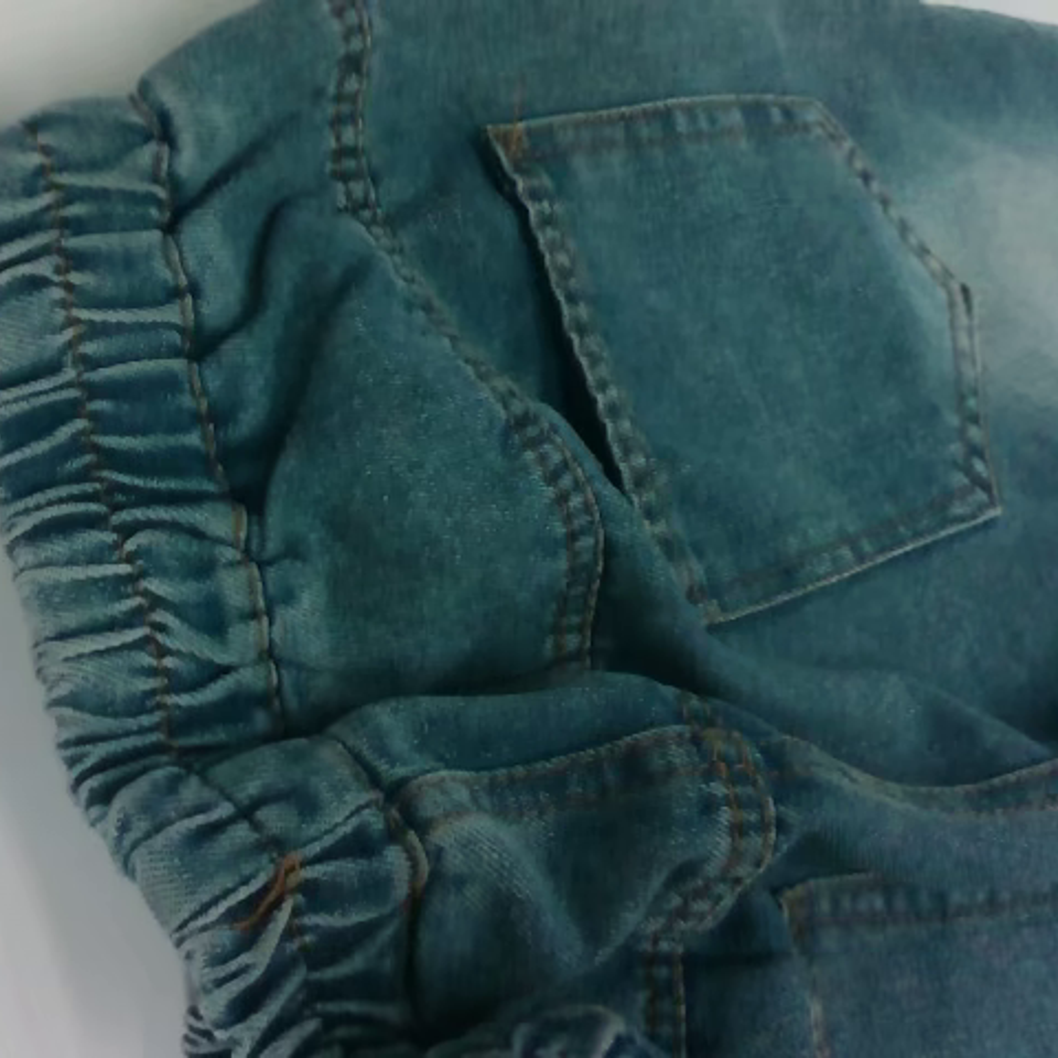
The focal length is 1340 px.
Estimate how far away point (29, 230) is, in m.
0.226
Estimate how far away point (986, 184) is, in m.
0.371
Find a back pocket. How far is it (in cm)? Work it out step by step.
Pixel: (768, 336)
Endpoints: (685, 100), (865, 567)
Size in pixels = √((865 − 685)² + (567 − 100)²) = 500 px
True size ≈ 12.0 cm
Distance from the camera = focal length × true size / size in pixels = 1340 × 12.0 / 500 = 32.2 cm
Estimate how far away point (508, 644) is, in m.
0.248
